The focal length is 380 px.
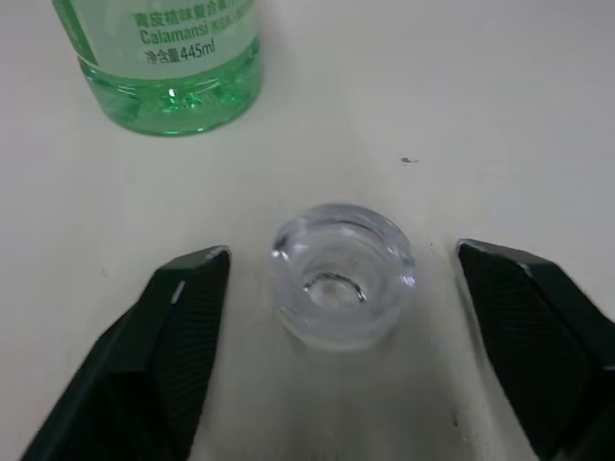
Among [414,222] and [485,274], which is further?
[414,222]

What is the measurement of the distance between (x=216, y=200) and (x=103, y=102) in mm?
57

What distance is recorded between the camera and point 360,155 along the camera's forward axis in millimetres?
132

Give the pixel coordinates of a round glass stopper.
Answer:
(342, 274)

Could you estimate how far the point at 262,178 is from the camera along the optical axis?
12.6 cm

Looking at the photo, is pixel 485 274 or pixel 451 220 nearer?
pixel 485 274

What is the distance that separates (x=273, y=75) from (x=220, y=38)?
4.5 centimetres

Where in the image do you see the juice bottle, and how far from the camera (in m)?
(168,68), 0.114 m

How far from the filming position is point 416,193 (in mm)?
121

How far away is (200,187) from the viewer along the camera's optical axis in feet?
0.41

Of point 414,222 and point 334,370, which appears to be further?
point 414,222

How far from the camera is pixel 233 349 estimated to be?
0.304ft

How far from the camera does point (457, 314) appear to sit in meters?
0.10

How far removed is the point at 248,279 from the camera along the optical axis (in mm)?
102

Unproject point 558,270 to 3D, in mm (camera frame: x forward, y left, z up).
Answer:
(69, -47, -8)

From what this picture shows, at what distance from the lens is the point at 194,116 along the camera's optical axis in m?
0.13

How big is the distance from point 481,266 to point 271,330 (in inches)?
2.10

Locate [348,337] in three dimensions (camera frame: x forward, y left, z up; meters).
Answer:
(0.092, -0.010, -0.027)
